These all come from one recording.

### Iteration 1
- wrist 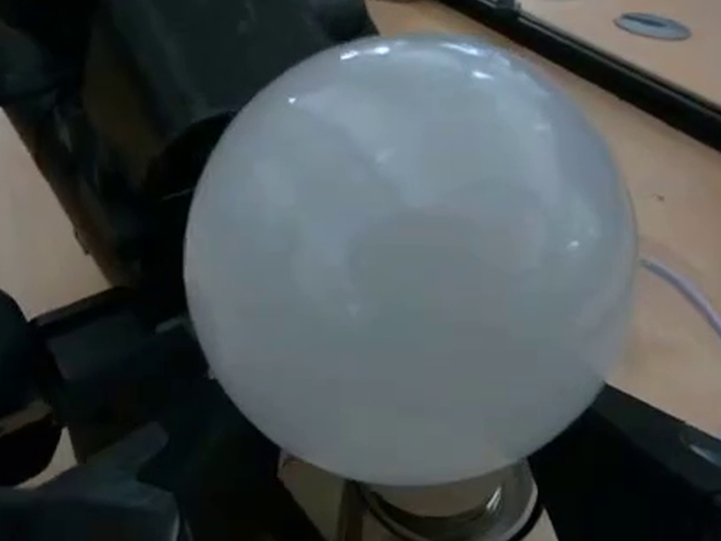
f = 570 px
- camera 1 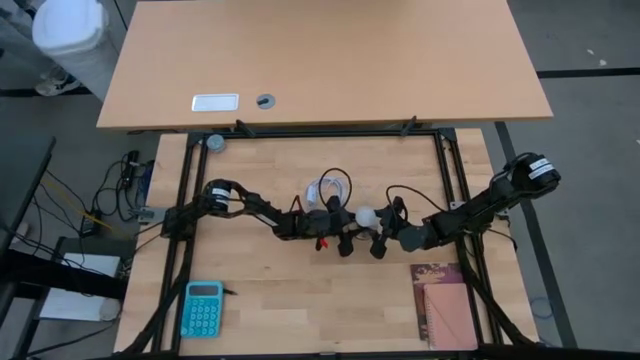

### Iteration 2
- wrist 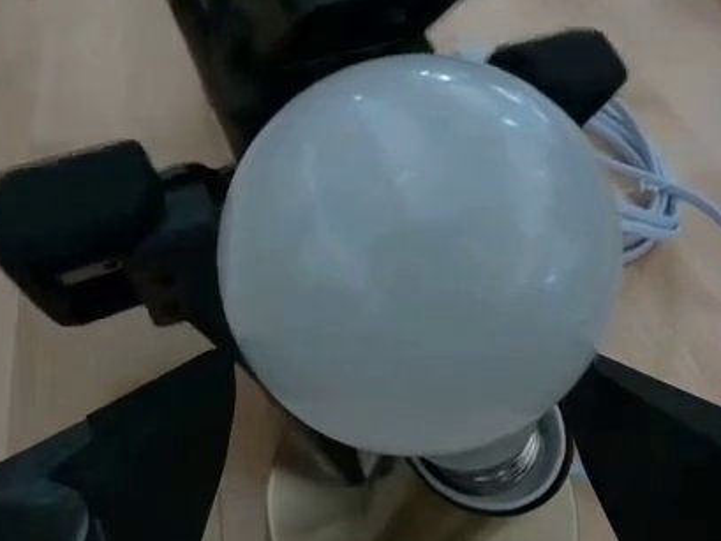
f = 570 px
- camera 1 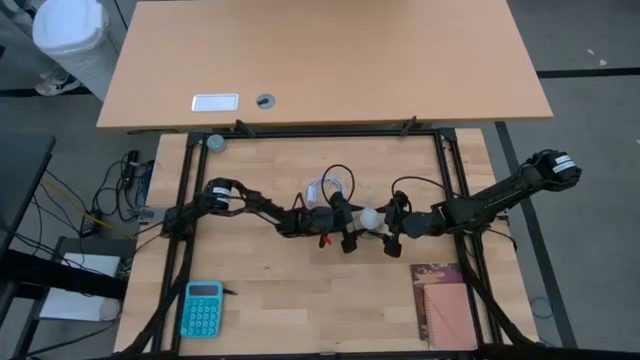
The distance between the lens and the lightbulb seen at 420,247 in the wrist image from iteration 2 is 76 mm.
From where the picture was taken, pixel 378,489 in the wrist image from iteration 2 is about 191 mm away.
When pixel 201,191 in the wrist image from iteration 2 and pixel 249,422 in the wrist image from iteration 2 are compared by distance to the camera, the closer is pixel 201,191 in the wrist image from iteration 2.
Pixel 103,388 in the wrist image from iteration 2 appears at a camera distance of 202 mm.
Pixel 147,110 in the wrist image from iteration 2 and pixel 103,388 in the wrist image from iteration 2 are 154 mm apart.
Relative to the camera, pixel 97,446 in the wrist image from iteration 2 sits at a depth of 67 mm.
